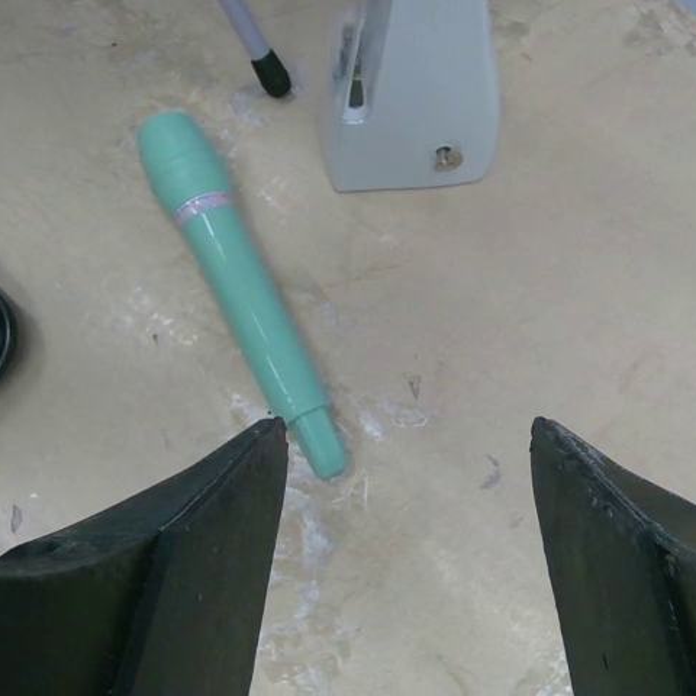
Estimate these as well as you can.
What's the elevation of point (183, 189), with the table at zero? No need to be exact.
~0.04 m
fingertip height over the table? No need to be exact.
~0.23 m
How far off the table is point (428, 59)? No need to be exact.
~0.10 m
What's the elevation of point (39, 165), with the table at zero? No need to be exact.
~0.00 m
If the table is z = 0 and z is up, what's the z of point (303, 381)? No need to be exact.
~0.03 m
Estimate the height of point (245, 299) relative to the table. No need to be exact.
~0.03 m
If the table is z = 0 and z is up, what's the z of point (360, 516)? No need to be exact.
~0.00 m
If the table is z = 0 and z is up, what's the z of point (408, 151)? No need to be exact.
~0.04 m
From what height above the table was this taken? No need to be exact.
~0.38 m
